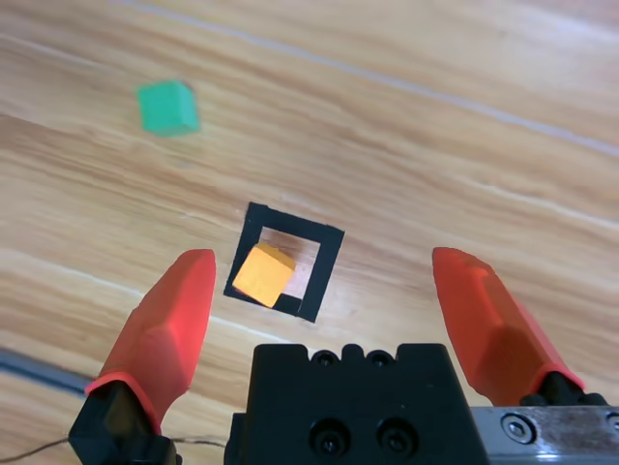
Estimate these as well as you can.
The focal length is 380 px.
- what is distance of point (464, 437) to the camera
In millimetres, please.
- 65 mm
- Is it the case that point (182, 435) lies farther from the camera than point (495, 350)?
- Yes
- Depth reading at point (283, 138) in millimetres?
- 383 mm
- How far would I have to move to get from point (464, 437) to point (495, 350) in a straight line in millimetres?
- 47 mm
